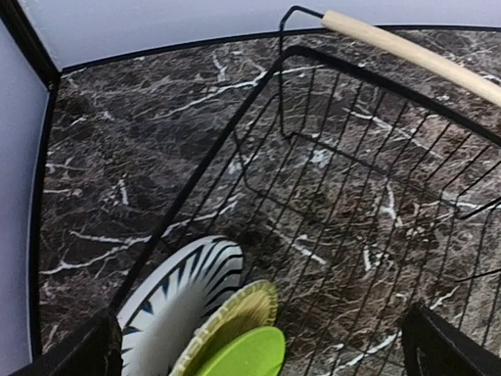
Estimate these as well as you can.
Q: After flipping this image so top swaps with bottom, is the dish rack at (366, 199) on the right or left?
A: right
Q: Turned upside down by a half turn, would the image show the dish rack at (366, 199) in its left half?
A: yes
